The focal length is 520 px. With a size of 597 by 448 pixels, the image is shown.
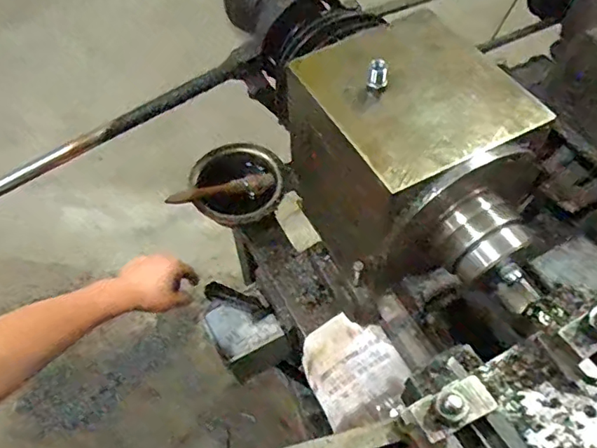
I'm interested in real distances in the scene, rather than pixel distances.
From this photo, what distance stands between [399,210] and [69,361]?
1.20 m

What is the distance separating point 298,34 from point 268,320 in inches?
14.72

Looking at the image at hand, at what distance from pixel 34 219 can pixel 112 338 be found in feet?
1.30

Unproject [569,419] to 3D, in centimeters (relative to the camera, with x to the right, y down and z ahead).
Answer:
(19.7, 14.3, 39.6)

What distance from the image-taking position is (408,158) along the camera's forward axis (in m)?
0.41

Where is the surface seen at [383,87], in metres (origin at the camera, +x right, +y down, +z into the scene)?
(0.069, -0.112, 0.435)

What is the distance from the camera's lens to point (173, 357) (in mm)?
1355

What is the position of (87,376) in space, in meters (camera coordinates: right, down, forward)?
(-0.555, 0.398, 1.320)

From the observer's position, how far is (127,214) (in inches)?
60.63

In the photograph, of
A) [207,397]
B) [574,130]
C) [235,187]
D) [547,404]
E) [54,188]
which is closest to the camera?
[547,404]

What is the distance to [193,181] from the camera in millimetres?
702

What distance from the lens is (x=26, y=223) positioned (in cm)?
139.2

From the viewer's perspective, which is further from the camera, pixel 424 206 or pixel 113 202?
pixel 113 202

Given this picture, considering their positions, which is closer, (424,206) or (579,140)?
(424,206)

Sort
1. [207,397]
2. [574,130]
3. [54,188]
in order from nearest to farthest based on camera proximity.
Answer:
[574,130], [207,397], [54,188]

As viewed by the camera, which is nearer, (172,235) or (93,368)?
(93,368)

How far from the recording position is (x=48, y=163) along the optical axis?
555 mm

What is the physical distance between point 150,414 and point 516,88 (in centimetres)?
117.4

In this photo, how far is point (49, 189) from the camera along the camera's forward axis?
143.2 cm

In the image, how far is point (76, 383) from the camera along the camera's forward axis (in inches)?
51.47

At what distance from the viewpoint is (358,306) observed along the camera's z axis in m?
0.54

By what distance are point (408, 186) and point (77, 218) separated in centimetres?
128.3

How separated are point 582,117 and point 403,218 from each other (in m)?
0.29
